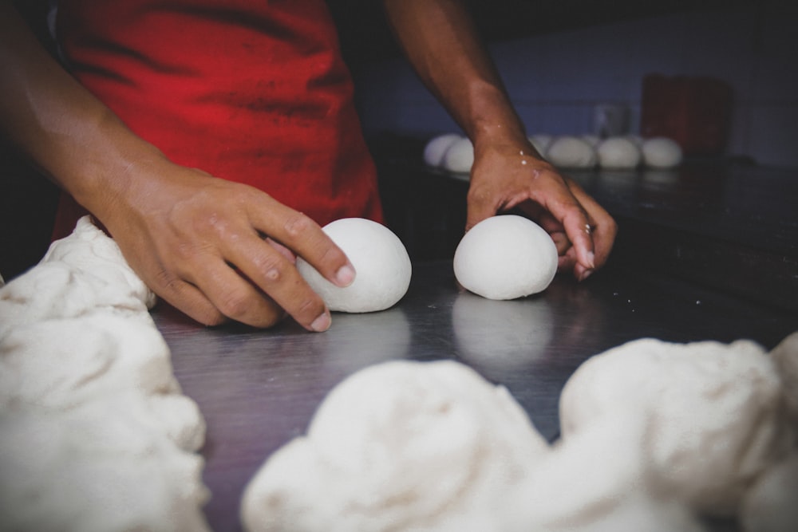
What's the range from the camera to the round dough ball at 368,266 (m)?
0.618 metres
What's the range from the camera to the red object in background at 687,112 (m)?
1.510 metres
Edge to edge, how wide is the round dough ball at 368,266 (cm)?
7.3 centimetres
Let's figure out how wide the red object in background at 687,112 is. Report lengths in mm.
122 millimetres
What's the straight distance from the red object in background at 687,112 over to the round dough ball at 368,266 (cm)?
106.5 centimetres
